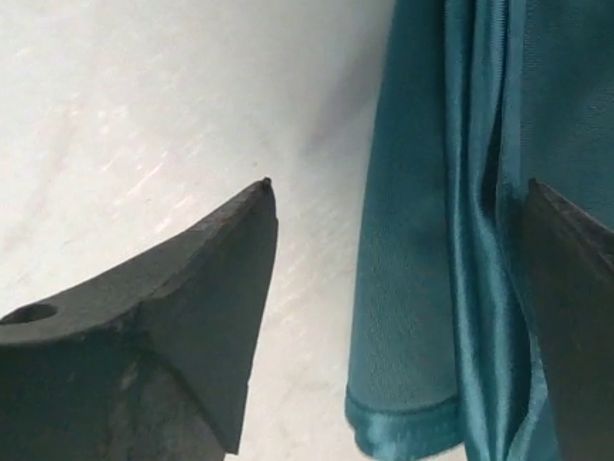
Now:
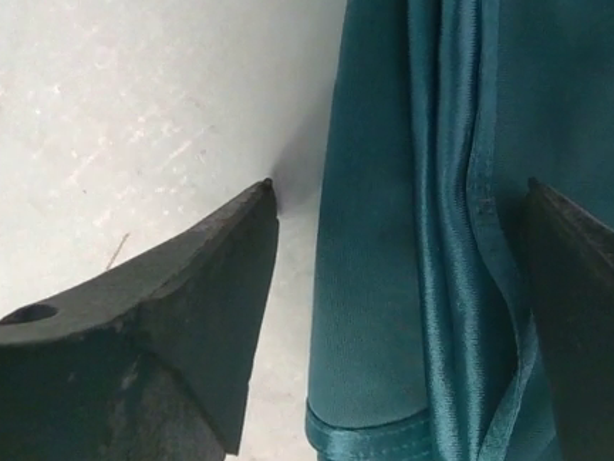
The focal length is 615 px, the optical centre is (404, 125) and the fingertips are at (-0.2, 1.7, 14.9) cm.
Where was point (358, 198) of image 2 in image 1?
[397, 205]
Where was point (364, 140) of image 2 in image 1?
[403, 153]
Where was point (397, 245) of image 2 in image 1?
[431, 248]
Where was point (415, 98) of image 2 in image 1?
[450, 117]
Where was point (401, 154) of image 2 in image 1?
[436, 167]
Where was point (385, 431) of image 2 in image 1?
[419, 415]
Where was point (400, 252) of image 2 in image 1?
[434, 254]
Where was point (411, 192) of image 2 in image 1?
[445, 201]
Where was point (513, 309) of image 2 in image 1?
[526, 308]
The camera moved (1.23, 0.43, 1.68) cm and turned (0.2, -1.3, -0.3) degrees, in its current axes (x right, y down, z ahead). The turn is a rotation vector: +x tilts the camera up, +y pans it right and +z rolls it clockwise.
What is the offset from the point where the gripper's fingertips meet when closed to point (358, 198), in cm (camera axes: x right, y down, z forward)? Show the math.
Same point in image 1: (397, 205)
Lens distortion: small
Without the rotation = (397, 205) rotated by (-0.2, 1.3, 0.3) degrees = (411, 207)
Disparity in x = 411 - 358 = 53 px
Pixels from centre = 411 - 404 = 7 px
Depth = (focal length · move right - pixels from centre · move ahead) / disparity = (615 · 1.23 - 7 · 1.68) / 53 = (756.45 - 11.76) / 53 = 744.69 / 53 = 14.1 cm
Right of the camera = (x - centre x) · depth / focal length = (358 - 404) · 14.1 / 615 = -1.1 cm
Down from the camera = (y - centre y) · depth / focal length = (198 - 125) · 14.1 / 615 = 1.7 cm
From the fingertips = (right, down, depth) - fingertips = (-1.1, 1.7, 14.1) - (-0.2, 1.7, 14.9) = (-0.9, 0.0, -0.8) cm
Between the fingers? yes
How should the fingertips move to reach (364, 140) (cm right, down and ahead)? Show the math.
Same point in image 1: (403, 153)
Lens distortion: small
Without the rotation = (403, 153) rotated by (-0.2, 1.3, 0.3) degrees = (417, 155)
Disparity in x = 417 - 364 = 53 px
Pixels from centre = 417 - 404 = 13 px
Depth = (focal length · move right - pixels from centre · move ahead) / disparity = (615 · 1.23 - 13 · 1.68) / 53 = (756.45 - 21.84) / 53 = 734.61 / 53 = 13.9 cm
Right of the camera = (x - centre x) · depth / focal length = (364 - 404) · 13.9 / 615 = -0.9 cm
Down from the camera = (y - centre y) · depth / focal length = (140 - 125) · 13.9 / 615 = 0.3 cm
From the fingertips = (right, down, depth) - fingertips = (-0.9, 0.3, 13.9) - (-0.2, 1.7, 14.9) = (-0.7, -1.4, -1.0) cm
Between the fingers? maybe
